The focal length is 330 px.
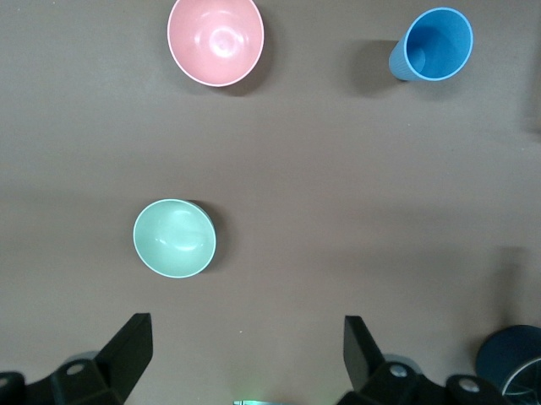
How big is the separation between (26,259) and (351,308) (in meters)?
0.607

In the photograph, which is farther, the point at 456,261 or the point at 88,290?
the point at 88,290

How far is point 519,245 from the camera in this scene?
1.829 ft

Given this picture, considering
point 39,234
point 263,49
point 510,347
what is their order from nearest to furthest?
point 263,49 < point 510,347 < point 39,234

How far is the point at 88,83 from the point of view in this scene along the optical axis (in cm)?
52.5

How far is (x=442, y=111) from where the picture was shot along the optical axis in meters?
0.513

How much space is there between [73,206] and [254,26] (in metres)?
0.430

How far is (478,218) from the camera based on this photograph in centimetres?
55.0

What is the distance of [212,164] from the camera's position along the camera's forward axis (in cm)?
54.8

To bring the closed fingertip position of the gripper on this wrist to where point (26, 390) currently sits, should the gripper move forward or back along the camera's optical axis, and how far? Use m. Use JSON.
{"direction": "back", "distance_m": 0.062}

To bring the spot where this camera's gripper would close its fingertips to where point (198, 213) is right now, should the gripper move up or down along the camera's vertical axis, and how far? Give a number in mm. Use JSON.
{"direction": "up", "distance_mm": 44}

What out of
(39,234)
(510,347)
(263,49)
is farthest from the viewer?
(39,234)

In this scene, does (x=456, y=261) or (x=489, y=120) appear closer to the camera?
(x=489, y=120)

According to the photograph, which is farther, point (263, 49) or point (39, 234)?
point (39, 234)

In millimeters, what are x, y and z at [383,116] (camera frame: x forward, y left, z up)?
(519, -176, 140)

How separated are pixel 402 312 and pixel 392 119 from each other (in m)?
0.346

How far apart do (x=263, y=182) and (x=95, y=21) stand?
14.24 inches

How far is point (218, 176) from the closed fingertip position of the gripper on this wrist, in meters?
0.411

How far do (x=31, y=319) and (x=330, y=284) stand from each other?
581 mm

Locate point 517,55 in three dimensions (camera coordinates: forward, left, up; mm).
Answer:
(491, -371, 225)

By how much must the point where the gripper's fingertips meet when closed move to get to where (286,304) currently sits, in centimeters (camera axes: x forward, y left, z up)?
(43.7, -3.7, -12.5)

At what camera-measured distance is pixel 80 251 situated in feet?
1.948

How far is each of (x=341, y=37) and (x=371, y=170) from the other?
21.2 cm

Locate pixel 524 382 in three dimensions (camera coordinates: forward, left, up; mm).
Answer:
(537, -416, -296)

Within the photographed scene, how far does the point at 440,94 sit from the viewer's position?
0.508m

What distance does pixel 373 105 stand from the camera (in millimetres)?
515

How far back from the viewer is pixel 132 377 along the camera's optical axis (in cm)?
12.9
